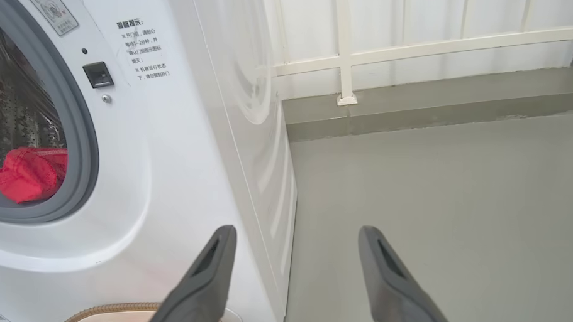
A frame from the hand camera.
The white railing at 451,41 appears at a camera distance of 115.7 centimeters.
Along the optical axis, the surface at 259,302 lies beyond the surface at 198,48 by 14.4 centimeters.
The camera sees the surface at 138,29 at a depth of 26.5 centimeters.
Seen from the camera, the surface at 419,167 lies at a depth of 92.3 centimeters.
